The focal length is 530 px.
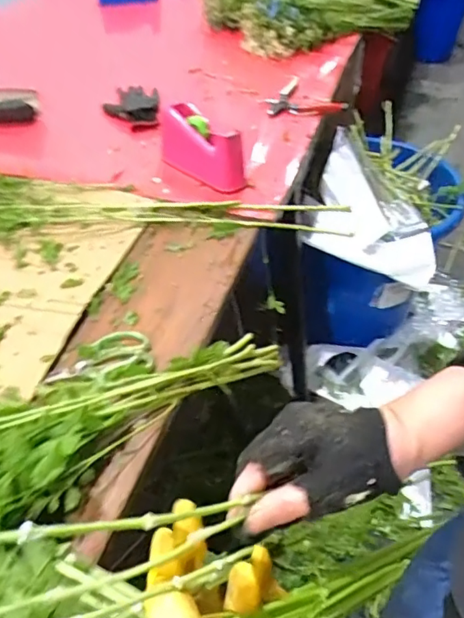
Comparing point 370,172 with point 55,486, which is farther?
point 370,172

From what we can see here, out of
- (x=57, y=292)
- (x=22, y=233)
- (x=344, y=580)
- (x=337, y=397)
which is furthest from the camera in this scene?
(x=337, y=397)

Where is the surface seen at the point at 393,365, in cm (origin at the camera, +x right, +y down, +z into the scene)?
(48.1, 16.7, 157.6)

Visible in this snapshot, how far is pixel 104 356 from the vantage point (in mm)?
733

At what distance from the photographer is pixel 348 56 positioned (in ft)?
5.49

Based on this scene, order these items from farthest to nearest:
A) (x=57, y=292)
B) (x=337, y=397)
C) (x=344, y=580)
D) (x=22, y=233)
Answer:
1. (x=337, y=397)
2. (x=22, y=233)
3. (x=57, y=292)
4. (x=344, y=580)

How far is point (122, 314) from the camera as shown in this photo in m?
0.80

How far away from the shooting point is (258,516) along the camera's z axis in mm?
342

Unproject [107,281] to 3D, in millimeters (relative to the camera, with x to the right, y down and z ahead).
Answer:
(-197, -43, 836)

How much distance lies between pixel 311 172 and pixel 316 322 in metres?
0.55

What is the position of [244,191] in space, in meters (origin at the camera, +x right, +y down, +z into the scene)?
(0.025, -0.229, 1.029)

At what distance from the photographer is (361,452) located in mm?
347

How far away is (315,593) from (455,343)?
1606 mm

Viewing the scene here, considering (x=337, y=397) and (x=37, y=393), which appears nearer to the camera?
(x=37, y=393)

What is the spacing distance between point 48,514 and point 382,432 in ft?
1.16

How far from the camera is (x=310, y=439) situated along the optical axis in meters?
0.34

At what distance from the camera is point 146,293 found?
32.84 inches

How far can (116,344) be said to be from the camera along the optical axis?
29.37 inches

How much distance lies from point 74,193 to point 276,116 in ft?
1.75

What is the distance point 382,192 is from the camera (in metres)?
1.42

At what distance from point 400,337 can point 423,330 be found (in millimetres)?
179

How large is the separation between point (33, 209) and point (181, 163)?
0.31 meters
